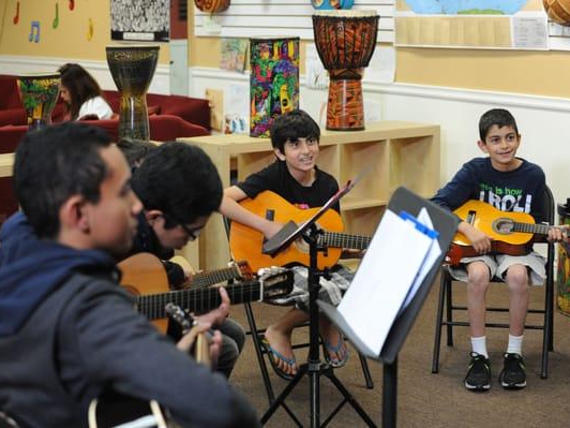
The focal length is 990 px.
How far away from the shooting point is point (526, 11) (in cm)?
505

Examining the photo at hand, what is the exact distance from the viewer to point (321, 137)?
4.81m

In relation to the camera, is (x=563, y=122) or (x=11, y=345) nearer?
(x=11, y=345)

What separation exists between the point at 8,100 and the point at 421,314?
216 inches

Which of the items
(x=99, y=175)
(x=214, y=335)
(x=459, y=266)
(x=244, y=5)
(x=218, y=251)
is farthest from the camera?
(x=244, y=5)

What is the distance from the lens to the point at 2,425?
1694 millimetres

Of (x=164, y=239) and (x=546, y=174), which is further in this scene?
(x=546, y=174)

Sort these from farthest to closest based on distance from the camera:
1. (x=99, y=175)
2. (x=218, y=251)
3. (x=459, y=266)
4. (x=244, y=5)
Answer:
1. (x=244, y=5)
2. (x=218, y=251)
3. (x=459, y=266)
4. (x=99, y=175)

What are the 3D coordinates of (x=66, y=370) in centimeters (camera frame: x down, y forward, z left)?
(26, 162, 36)

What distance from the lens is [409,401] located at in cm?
349

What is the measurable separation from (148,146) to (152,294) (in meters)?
0.75

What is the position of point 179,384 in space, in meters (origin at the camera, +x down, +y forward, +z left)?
(0.26, 1.51, 0.16)

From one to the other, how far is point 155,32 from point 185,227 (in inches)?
223

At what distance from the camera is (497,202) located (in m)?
3.81

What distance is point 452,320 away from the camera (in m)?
4.38

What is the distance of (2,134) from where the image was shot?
17.2 ft

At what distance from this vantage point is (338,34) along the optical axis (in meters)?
4.97

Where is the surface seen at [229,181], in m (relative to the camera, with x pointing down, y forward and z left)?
(-0.15, 4.53, 0.25)

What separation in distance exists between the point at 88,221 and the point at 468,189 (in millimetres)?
2424

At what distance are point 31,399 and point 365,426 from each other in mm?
1767

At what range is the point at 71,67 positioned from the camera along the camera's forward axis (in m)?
6.50

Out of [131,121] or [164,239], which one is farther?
[131,121]

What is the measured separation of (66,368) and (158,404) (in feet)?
0.61
